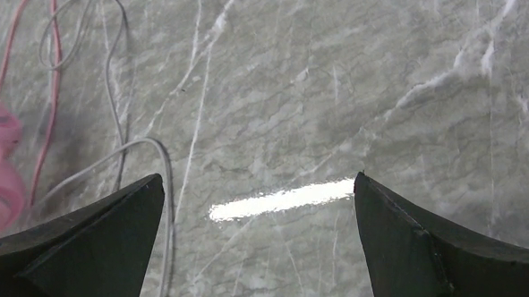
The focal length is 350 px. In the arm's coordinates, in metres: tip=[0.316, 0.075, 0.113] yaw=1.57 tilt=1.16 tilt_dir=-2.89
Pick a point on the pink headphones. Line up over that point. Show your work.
Pink headphones: at (0, 190)
Going straight down, the gripper lands at: (341, 196)
Gap right in the picture ~ -0.294 m
Gap up in the picture ~ 0.008 m
Picture right, in the arm's axes = (cos(yaw), sin(yaw)) = (cos(1.57), sin(1.57)) = (0.001, 1.000)
Picture up, in the arm's axes = (-sin(yaw), cos(yaw)) = (-1.000, 0.001)
Move = gap right * picture right + gap up * picture up = -0.294 * (0.001, 1.000) + 0.008 * (-1.000, 0.001) = (-0.008, -0.294) m
Goal = tip + move = (0.316, 0.075) + (-0.008, -0.294) = (0.308, -0.219) m
Distance to move = sqrt((-0.008)**2 + (-0.294)**2) = 0.294 m
Lined up already (within 0.02 m)? 0.294 >= 0.02, so no
